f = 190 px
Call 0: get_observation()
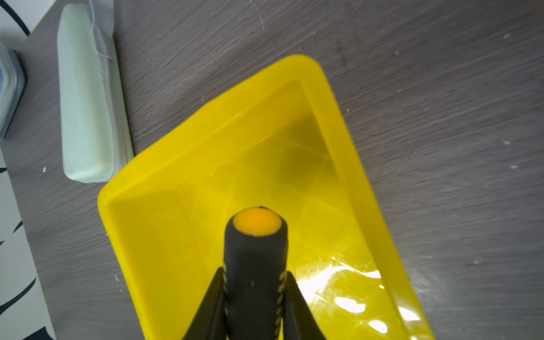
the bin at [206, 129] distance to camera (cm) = 10.2
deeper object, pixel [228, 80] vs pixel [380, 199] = pixel [228, 80]
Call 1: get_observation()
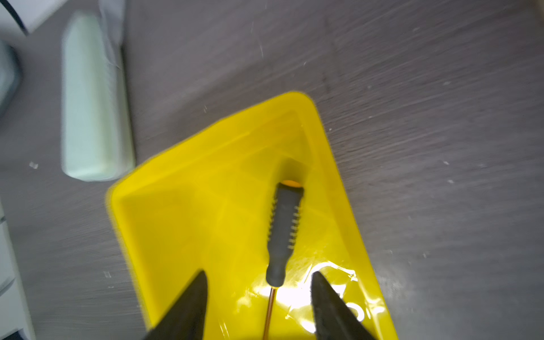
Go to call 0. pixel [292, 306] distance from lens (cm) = 6.3
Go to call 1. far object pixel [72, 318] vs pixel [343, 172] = pixel [72, 318]
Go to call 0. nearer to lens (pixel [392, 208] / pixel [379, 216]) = pixel [379, 216]
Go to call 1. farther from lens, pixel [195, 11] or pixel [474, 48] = pixel [195, 11]
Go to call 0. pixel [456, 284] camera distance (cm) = 12.8
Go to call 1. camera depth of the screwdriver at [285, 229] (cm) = 15.2
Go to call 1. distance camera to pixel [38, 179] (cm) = 31.5
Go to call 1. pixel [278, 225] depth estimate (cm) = 15.3
